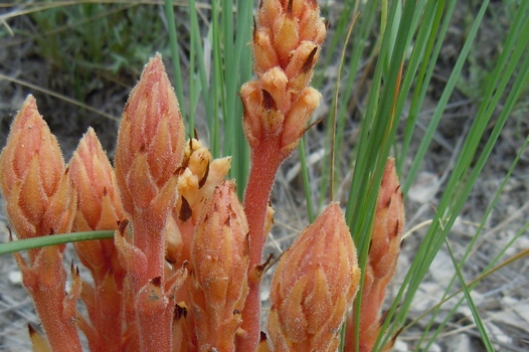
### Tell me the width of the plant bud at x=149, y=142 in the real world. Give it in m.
0.019 m

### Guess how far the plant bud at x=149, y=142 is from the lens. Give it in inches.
12.0 in

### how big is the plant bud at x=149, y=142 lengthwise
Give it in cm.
4.5 cm

